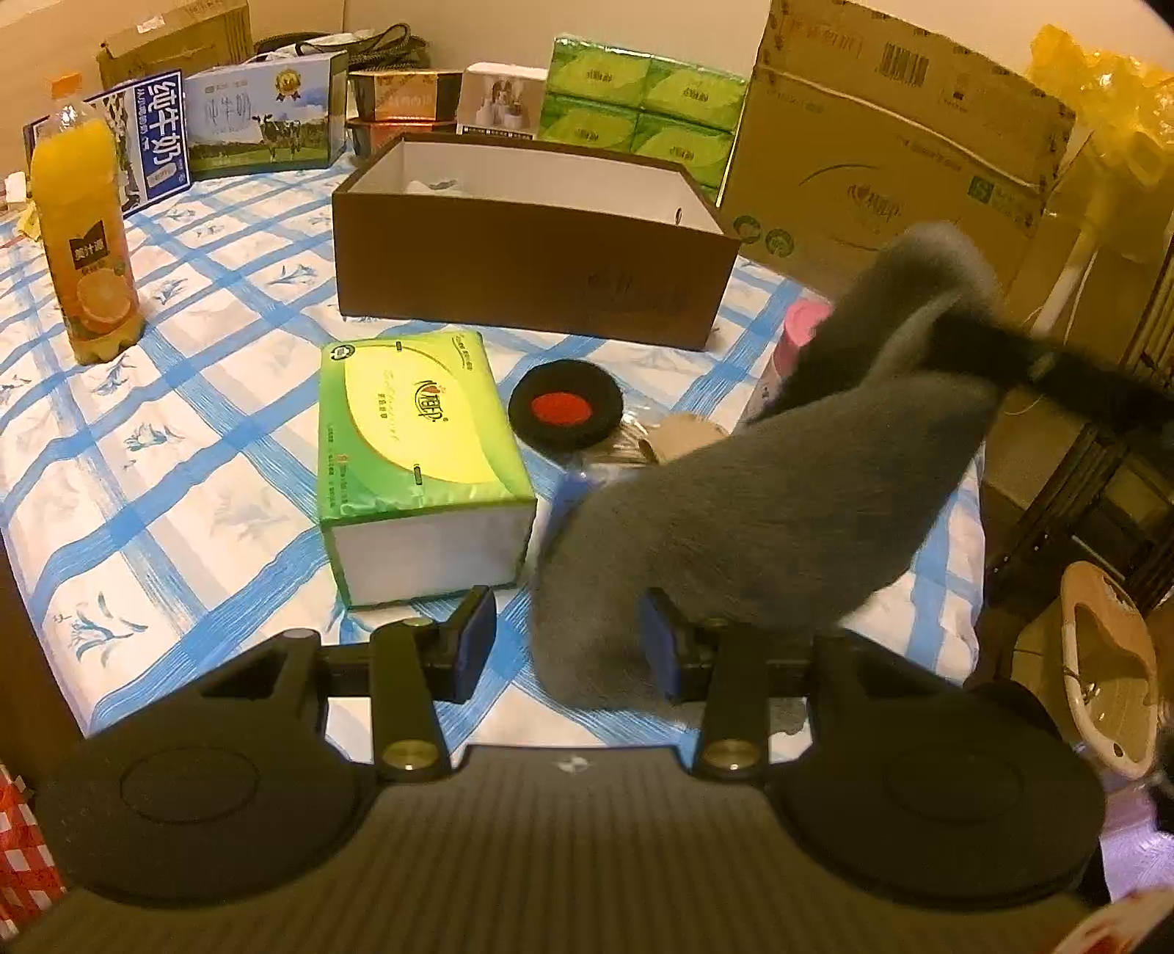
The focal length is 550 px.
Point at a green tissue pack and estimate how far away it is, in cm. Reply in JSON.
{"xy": [425, 494], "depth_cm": 23.0}
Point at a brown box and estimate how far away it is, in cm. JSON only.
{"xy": [569, 240], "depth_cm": 41.2}
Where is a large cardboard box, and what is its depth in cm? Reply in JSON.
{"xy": [874, 127], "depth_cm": 48.5}
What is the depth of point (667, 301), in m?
0.46
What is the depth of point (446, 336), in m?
0.31
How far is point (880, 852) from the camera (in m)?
0.04
